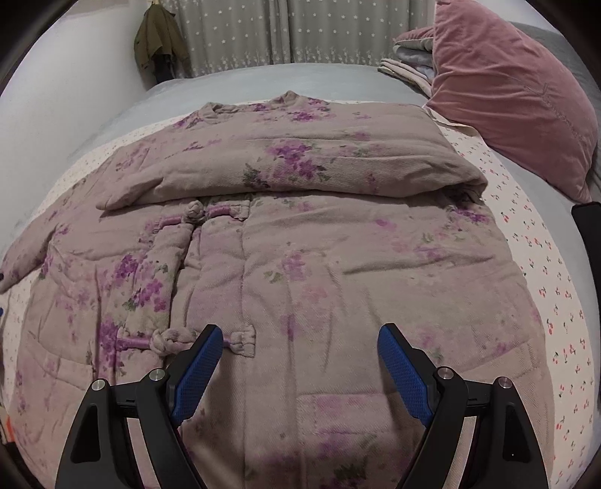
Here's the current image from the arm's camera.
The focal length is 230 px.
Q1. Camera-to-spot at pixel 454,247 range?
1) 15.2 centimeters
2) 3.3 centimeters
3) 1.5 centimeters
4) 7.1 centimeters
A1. 1

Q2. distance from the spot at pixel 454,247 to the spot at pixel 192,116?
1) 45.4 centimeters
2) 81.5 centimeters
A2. 1

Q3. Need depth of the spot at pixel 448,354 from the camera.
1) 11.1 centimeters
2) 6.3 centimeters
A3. 1

